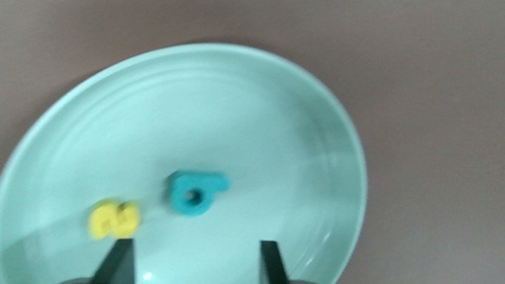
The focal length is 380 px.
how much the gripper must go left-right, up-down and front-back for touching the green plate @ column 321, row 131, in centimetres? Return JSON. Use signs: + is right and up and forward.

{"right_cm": 6.7, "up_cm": 4.7, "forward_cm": 6.0}

